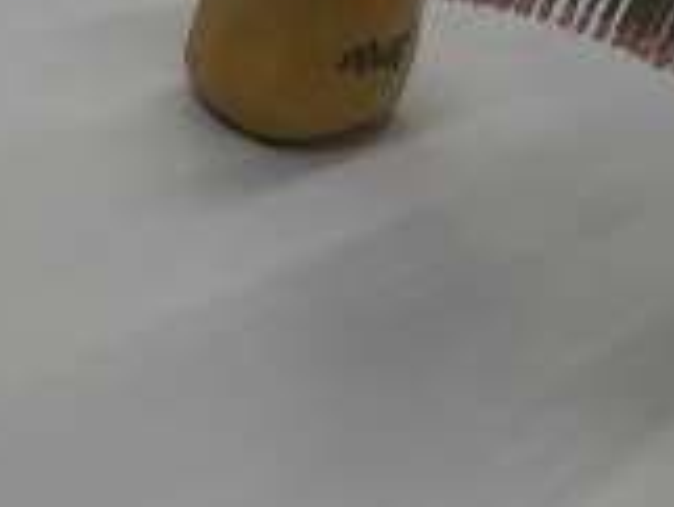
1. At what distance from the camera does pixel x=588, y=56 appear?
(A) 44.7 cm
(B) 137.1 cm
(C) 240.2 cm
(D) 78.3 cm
A
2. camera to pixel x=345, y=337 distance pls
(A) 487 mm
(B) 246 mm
B
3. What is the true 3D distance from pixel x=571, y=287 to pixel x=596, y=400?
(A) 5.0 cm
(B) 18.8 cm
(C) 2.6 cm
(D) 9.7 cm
A
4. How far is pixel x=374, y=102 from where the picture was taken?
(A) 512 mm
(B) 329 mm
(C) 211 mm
B
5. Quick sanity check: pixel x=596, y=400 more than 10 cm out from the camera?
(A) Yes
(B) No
A
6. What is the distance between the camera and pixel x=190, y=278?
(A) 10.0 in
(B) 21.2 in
A
